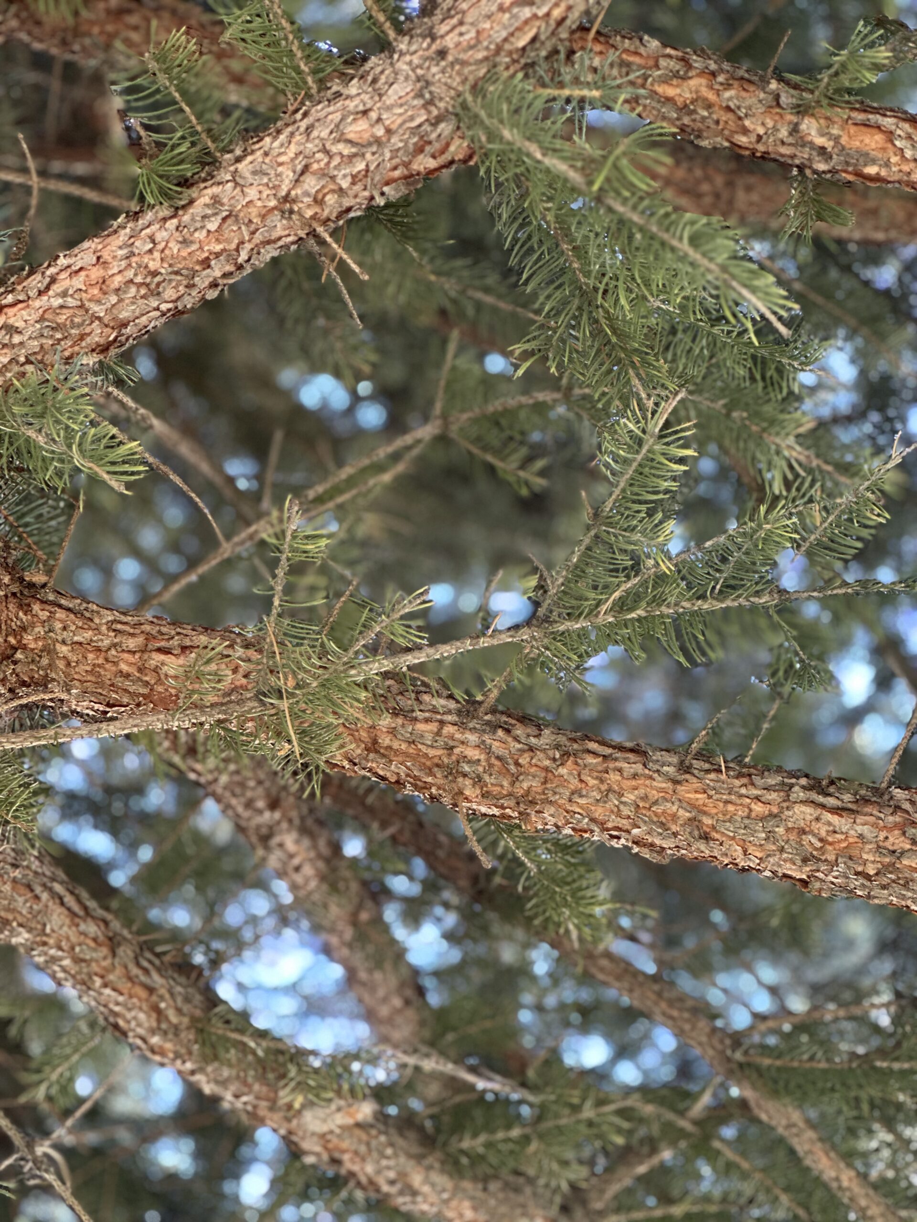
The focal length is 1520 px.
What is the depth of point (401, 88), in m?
0.839
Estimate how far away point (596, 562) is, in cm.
87.9
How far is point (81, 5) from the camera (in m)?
1.177
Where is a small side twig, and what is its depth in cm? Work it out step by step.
Position in the image: (65, 539)
Endpoints: (49, 585), (82, 494)
Size in the image = sqrt((82 - 49)**2 + (585 - 494)**2) = 97 px
Physical size ~ 6.0 cm
Distance from the camera = focal length * physical size / size in the image = 1520 * 6.0 / 97 = 94.0 cm
